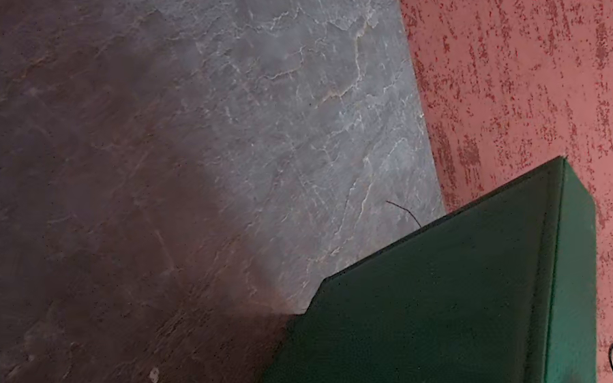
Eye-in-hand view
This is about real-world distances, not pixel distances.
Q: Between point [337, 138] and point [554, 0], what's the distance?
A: It comes to 33.7 cm.
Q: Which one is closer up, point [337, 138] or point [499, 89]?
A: Looks like point [337, 138].
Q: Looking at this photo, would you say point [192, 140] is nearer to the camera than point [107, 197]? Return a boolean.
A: false
